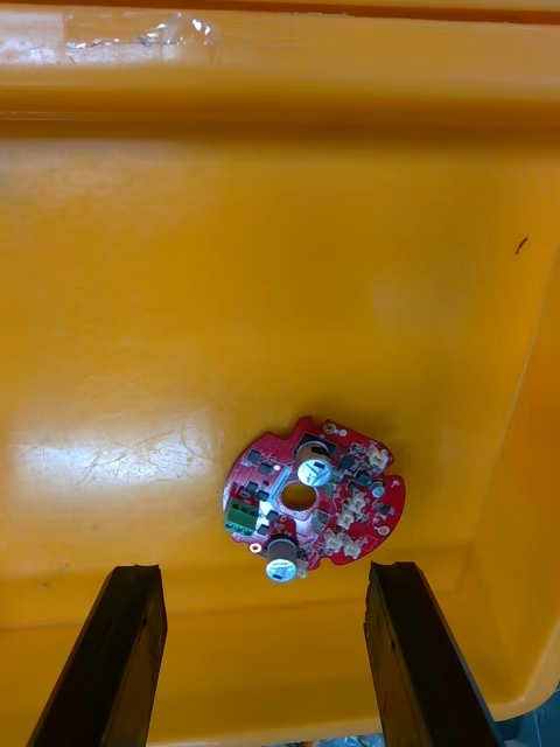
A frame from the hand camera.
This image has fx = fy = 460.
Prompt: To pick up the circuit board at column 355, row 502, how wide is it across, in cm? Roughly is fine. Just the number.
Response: 9

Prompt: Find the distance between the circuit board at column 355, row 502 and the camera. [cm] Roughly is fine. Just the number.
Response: 22

